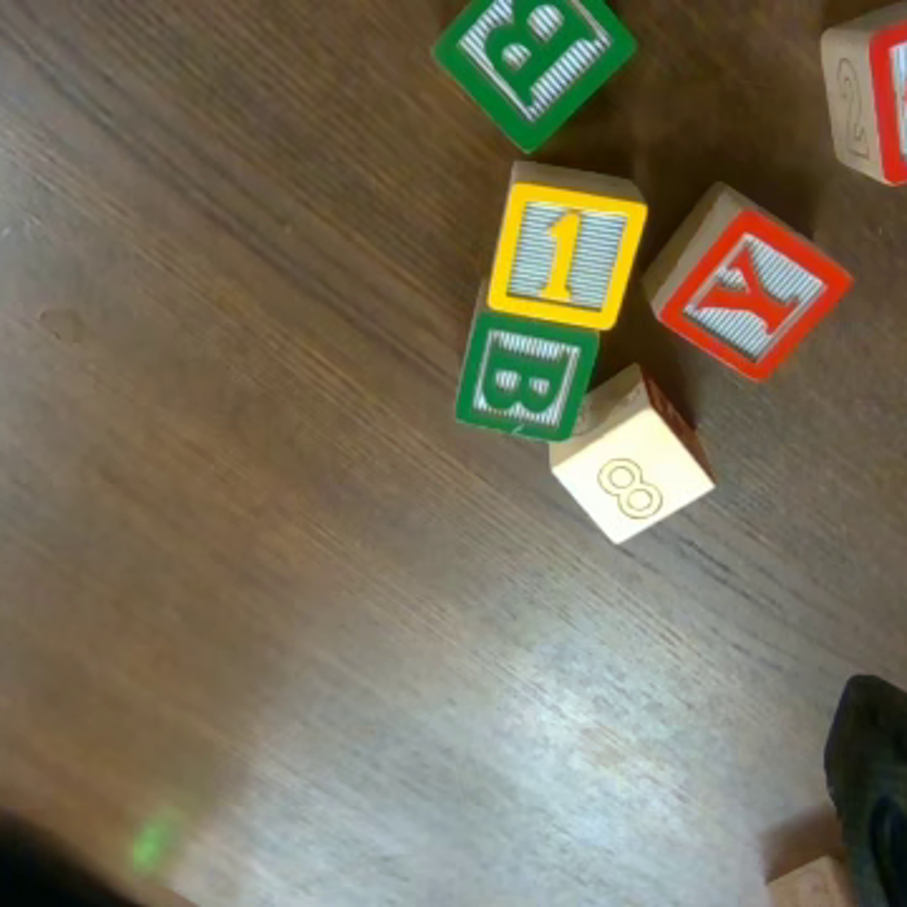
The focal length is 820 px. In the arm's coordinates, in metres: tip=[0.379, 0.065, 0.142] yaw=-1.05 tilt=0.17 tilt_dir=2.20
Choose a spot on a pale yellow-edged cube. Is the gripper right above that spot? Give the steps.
Pale yellow-edged cube: at (631, 467)
Where the gripper would land: (456, 369)
Offset right in the picture ≈ 0.046 m
Offset up in the picture ≈ -0.023 m
Picture right, in the arm's axes = (cos(yaw), sin(yaw)) = (cos(-1.05), sin(-1.05)) = (0.498, -0.867)
Picture up, in the arm's axes = (-sin(yaw), cos(yaw)) = (0.867, 0.498)
Move = offset right × picture right + offset up × picture up = 0.046 × (0.498, -0.867) + (-0.023) × (0.867, 0.498) = (0.003, -0.051) m
Target = tip + move = (0.379, 0.065) + (0.003, -0.051) = (0.382, 0.014) m
Distance to move = √(0.003² + (-0.051)²) = 0.051 m
Lined up (within 0.02 m)? 0.051 ≥ 0.02, so no
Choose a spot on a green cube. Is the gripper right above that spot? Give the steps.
Green cube: at (530, 356)
Where the gripper would land: (456, 369)
Offset right in the picture ≈ 0.018 m
Offset up in the picture ≈ 0.005 m
Picture right, in the arm's axes = (cos(yaw), sin(yaw)) = (cos(-1.05), sin(-1.05)) = (0.498, -0.867)
Picture up, in the arm's axes = (-sin(yaw), cos(yaw)) = (0.867, 0.498)
Move = offset right × picture right + offset up × picture up = 0.018 × (0.498, -0.867) + 0.005 × (0.867, 0.498) = (0.013, -0.013) m
Target = tip + move = (0.379, 0.065) + (0.013, -0.013) = (0.392, 0.052) m
Distance to move = √(0.013² + (-0.013)²) = 0.018 m
Lined up (within 0.02 m)? 0.018 < 0.02, so yes
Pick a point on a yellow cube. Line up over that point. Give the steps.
Yellow cube: at (573, 212)
Where the gripper would land: (456, 369)
Offset right in the picture ≈ 0.024 m
Offset up in the picture ≈ 0.039 m
Picture right, in the arm's axes = (cos(yaw), sin(yaw)) = (cos(-1.05), sin(-1.05)) = (0.498, -0.867)
Picture up, in the arm's axes = (-sin(yaw), cos(yaw)) = (0.867, 0.498)
Move = offset right × picture right + offset up × picture up = 0.024 × (0.498, -0.867) + 0.039 × (0.867, 0.498) = (0.046, -0.001) m
Target = tip + move = (0.379, 0.065) + (0.046, -0.001) = (0.425, 0.064) m
Distance to move = √(0.046² + (-0.001)²) = 0.046 m
Lined up already (within 0.02 m)? 0.046 ≥ 0.02, so no
